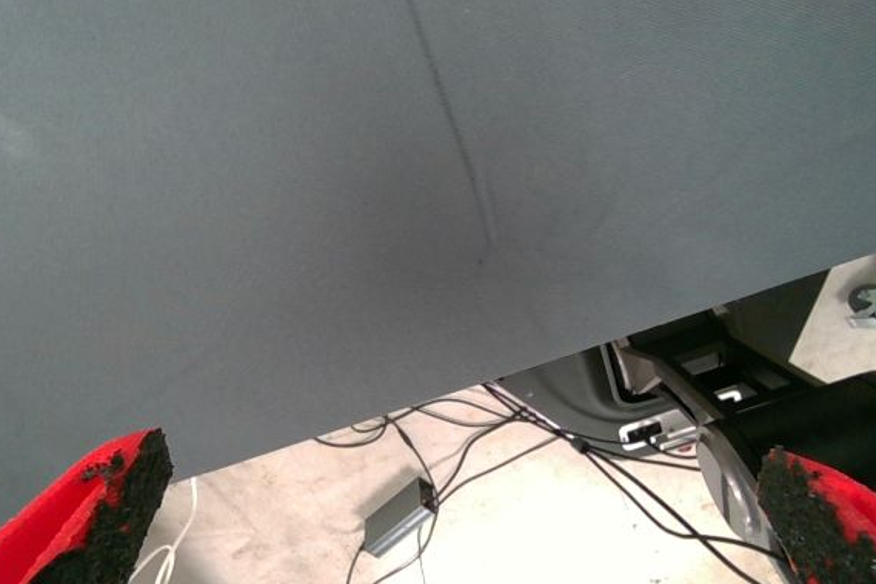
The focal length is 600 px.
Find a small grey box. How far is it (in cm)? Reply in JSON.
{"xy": [411, 506], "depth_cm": 150.1}
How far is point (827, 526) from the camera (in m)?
0.08
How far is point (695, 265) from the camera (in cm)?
28.9
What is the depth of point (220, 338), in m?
0.29
